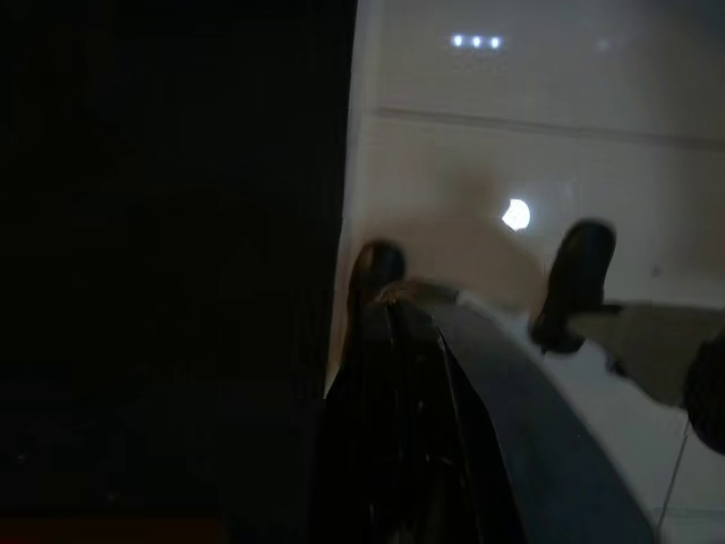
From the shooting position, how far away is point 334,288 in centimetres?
60.9

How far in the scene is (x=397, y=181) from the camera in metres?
0.595

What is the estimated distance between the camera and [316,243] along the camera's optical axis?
60.0 centimetres

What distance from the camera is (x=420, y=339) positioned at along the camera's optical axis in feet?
0.281

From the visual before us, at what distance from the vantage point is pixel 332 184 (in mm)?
588

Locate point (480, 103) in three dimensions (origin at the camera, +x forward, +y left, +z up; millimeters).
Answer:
(581, -146, 209)

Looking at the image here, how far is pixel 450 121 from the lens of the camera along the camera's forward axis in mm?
584

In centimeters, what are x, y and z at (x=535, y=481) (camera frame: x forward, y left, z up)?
(8.1, -3.0, -3.8)

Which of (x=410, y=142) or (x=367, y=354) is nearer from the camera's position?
(x=367, y=354)

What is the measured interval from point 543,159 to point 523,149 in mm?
30

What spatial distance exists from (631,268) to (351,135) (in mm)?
430

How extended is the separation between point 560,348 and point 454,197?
0.770 feet

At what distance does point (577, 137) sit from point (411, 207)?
0.777ft

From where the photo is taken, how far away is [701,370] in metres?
0.314

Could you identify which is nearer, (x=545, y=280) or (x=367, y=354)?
(x=367, y=354)

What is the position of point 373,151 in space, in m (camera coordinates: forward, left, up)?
(0.585, -0.009, 0.149)

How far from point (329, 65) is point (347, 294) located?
289 millimetres

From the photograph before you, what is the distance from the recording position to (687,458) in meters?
0.695

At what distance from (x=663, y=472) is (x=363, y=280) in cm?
55.7

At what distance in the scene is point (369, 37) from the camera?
1.825 ft
